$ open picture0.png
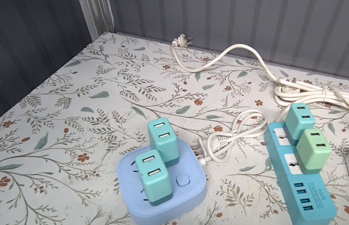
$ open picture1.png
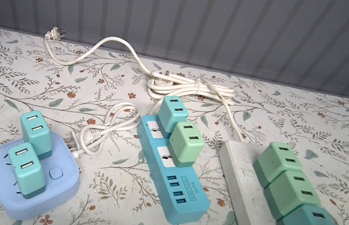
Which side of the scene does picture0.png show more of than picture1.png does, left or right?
left

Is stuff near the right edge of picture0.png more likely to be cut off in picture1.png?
no

